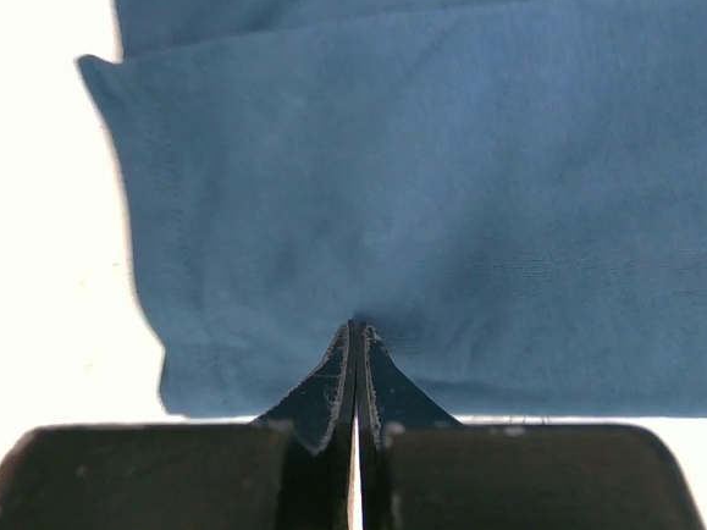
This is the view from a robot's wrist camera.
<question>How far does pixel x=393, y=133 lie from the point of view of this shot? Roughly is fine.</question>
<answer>Around 14 centimeters.</answer>
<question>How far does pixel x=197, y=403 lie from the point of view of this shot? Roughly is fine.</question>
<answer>Around 18 centimeters.</answer>
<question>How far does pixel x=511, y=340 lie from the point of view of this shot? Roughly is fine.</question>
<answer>Around 14 centimeters.</answer>
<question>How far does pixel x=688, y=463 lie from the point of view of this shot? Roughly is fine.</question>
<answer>Around 13 centimeters.</answer>
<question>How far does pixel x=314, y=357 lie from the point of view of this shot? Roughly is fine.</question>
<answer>Around 16 centimeters.</answer>
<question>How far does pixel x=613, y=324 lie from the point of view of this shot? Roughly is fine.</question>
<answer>Around 13 centimeters.</answer>
